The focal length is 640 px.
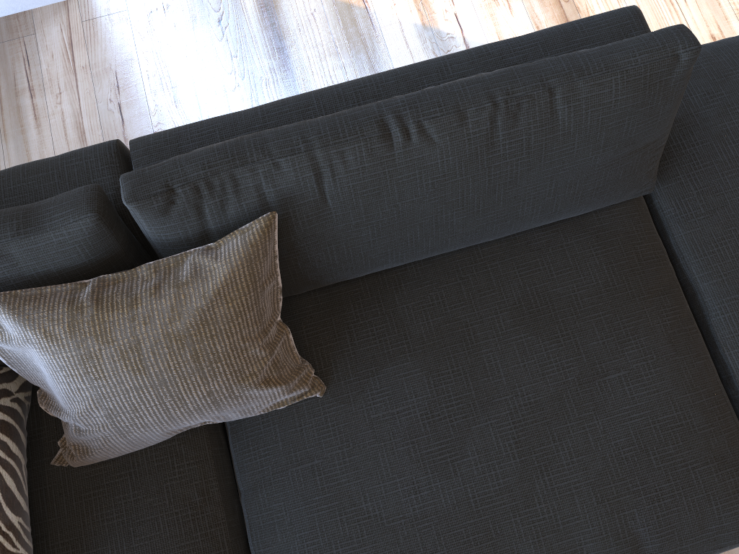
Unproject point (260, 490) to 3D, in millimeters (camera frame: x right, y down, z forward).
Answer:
(-200, 376, 1179)

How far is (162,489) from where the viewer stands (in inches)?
46.1

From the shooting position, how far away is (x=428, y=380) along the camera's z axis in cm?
120

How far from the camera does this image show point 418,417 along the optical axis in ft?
3.87

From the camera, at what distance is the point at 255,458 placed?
120 centimetres

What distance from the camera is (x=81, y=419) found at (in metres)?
1.06

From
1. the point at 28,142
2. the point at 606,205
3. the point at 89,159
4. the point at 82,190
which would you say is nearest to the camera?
the point at 82,190

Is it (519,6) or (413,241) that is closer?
(413,241)

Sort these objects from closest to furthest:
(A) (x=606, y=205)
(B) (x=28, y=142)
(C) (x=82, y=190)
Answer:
(C) (x=82, y=190)
(A) (x=606, y=205)
(B) (x=28, y=142)

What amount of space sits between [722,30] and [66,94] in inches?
73.9

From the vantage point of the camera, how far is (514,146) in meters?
1.06

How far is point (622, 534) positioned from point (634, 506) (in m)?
0.05

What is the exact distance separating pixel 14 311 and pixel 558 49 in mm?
1011

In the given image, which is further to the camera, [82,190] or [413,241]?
[413,241]

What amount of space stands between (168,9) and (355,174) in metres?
1.23

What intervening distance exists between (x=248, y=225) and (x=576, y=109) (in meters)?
0.56

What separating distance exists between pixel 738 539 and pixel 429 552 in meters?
0.55

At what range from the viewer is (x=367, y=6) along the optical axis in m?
1.88

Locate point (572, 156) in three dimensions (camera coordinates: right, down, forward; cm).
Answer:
(35, -22, 110)

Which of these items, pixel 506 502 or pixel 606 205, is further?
pixel 606 205

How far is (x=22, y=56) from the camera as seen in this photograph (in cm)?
187

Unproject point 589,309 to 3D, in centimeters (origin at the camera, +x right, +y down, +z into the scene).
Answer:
(42, 4, 123)

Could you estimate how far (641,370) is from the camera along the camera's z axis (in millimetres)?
1193
